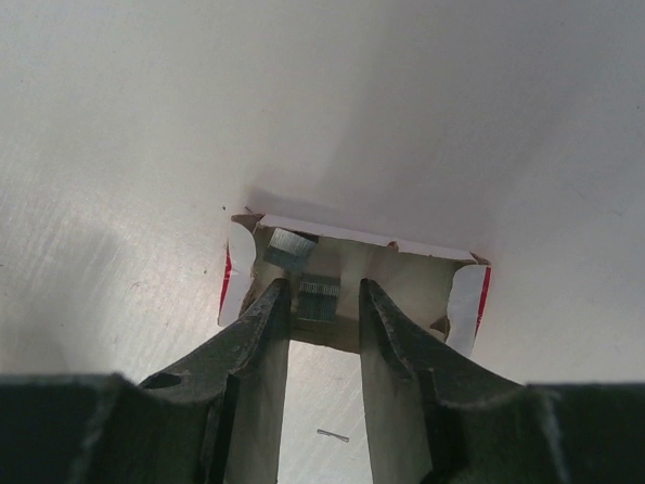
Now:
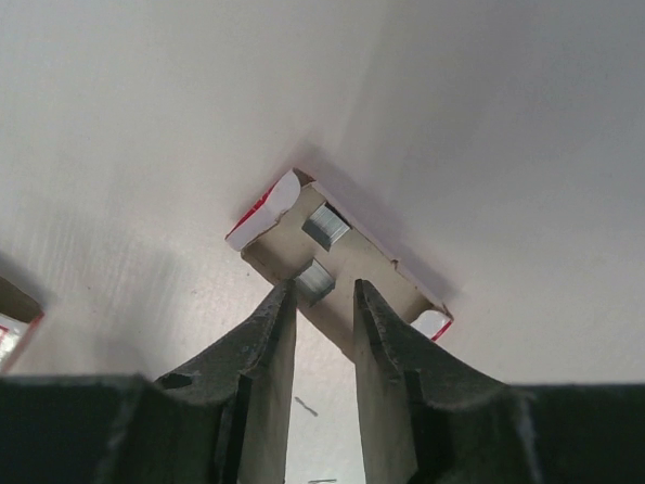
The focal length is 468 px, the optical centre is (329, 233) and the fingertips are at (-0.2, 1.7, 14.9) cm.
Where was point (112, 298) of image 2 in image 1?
[30, 281]
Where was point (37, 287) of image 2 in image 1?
out of view
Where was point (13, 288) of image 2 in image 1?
out of view
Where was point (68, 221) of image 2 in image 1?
out of view
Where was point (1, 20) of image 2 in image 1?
out of view
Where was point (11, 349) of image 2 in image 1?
out of view
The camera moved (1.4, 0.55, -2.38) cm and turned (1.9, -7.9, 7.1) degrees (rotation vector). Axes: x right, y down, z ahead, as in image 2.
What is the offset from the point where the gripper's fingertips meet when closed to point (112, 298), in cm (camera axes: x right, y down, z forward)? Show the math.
Match in image 1: (30, 281)
Lens distortion: small
Without the rotation = (30, 281) rotated by (-1.9, 7.9, -7.1) degrees = (121, 323)
Disparity in y = 323 − 298 = 25 px
Pixels from centre = 323 − 233 = 90 px
Depth = (focal length × move down − pixels from centre × move ahead) ÷ disparity = (468 × 0.55 − 90 × (-2.38)) ÷ 25 = (257.4 − (-214.2)) ÷ 25 = 471.6 ÷ 25 = 18.9 cm
Right of the camera = (x − centre x) × depth ÷ focal length = (112 − 329) × 18.9 ÷ 468 = -8.8 cm
Down from the camera = (y − centre y) × depth ÷ focal length = (298 − 233) × 18.9 ÷ 468 = 2.6 cm
Offset = (right, down, depth) − fingertips = (-8.8, 2.6, 18.9) − (-0.2, 1.7, 14.9) = (-8.6, 0.9, 4.0) cm
If I closed now, would that point be between the fingertips? no
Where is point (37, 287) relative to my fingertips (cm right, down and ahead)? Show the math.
Match in image 1: out of view, so can't triangulate
Depth by eye ≈ 18.9 cm
Right of the camera = (x − centre x) × depth ÷ focal length = (37 − 329) × 18.9 ÷ 468 = -11.8 cm
Down from the camera = (y − centre y) × depth ÷ focal length = (287 − 233) × 18.9 ÷ 468 = 2.2 cm
Offset = (right, down, depth) − fingertips = (-11.8, 2.2, 18.9) − (-0.2, 1.7, 14.9) = (-11.6, 0.5, 4.0) cm
If I closed now, would that point be between the fingertips? no
